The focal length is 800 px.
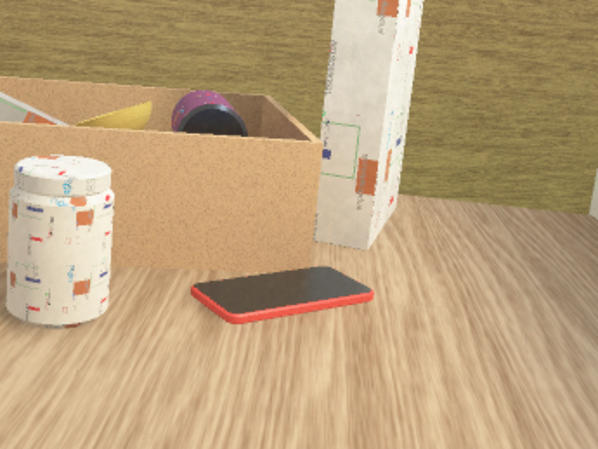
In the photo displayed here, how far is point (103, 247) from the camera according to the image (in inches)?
21.97

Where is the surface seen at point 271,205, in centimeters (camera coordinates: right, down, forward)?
(-2.5, -1.7, 69.9)

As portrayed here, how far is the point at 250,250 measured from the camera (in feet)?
2.32

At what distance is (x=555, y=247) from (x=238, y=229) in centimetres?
38.7

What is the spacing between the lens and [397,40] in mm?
775

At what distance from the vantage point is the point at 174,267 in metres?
0.70

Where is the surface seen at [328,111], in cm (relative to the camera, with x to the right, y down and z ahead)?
(2.9, -11.1, 78.4)

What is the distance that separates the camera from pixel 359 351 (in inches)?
22.96

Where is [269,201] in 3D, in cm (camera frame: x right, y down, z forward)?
(-2.6, -2.0, 69.8)

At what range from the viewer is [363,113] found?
77.6cm

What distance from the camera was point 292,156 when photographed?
2.263 ft

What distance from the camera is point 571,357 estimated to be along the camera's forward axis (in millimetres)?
616

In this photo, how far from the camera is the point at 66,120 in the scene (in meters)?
0.93

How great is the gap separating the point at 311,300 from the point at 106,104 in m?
0.42
